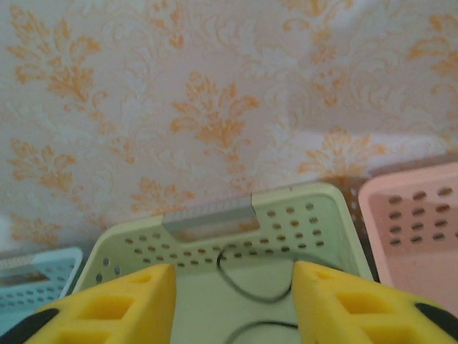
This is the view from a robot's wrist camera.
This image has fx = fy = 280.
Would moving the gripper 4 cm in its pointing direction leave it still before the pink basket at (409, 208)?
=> Yes
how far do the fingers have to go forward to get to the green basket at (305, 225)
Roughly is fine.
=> About 11 cm along the axis.
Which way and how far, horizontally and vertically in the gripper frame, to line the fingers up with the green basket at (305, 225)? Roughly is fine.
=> The in-plane displacement from the gripper axis to the green basket at (305, 225) amounts to 6 cm right and 6 cm down.
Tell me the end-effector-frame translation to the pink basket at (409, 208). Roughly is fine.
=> In the end effector's frame, the offset from the fingertips to the pink basket at (409, 208) is 12 cm right, 3 cm down and 9 cm forward.
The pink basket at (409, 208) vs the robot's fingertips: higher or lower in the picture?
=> The pink basket at (409, 208) is higher in the picture.
